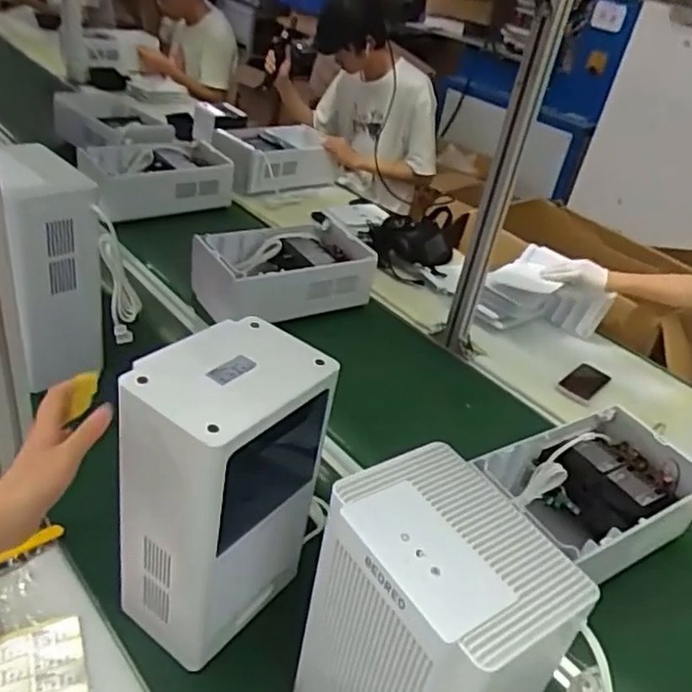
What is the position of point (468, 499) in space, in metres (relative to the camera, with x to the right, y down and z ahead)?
(0.109, 0.135, 0.574)

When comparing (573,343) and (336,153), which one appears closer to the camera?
(573,343)

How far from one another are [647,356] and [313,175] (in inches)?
44.90

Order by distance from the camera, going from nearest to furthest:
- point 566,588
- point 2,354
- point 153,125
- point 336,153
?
point 566,588 → point 2,354 → point 153,125 → point 336,153

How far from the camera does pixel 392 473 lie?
1.874 feet

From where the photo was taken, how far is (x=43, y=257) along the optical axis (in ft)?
3.19

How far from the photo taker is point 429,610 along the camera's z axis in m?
0.47

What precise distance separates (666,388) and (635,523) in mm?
618

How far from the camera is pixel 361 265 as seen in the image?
4.587ft

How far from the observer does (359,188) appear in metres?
2.15

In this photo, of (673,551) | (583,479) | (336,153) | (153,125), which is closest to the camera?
(583,479)

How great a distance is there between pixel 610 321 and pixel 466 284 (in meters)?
0.41

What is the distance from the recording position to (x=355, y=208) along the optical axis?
5.992 ft

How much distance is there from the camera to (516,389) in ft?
4.38

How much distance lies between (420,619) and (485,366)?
93.6cm

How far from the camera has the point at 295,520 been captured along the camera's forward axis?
799 mm

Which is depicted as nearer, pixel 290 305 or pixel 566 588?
pixel 566 588

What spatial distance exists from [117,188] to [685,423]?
138.4cm

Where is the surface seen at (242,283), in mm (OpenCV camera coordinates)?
(-218, -131, 1365)

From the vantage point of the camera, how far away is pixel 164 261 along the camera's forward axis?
1606mm

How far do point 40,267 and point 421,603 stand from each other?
2.568 ft

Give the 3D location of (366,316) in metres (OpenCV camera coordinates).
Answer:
(0.050, -0.070, 1.556)

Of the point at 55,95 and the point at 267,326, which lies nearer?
the point at 267,326
